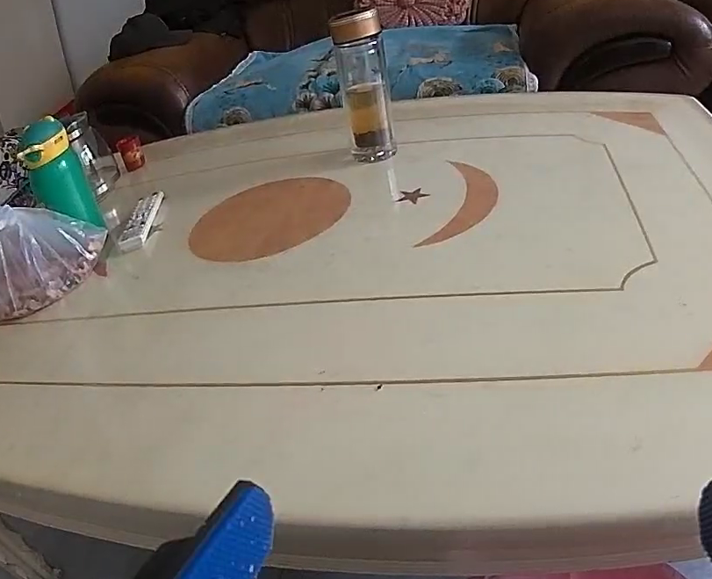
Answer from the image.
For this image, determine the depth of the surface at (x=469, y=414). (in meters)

Maybe 0.356 meters.

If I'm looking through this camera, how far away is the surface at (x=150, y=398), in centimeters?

It's 44.2 centimeters away.

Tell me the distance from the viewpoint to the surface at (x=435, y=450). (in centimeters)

About 33.8 centimeters.

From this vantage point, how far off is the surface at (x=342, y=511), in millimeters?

Roughly 317 millimeters.

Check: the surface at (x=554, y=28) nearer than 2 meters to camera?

Yes.

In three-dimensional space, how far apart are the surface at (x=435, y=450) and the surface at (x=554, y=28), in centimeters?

Estimated: 116.0 centimeters.

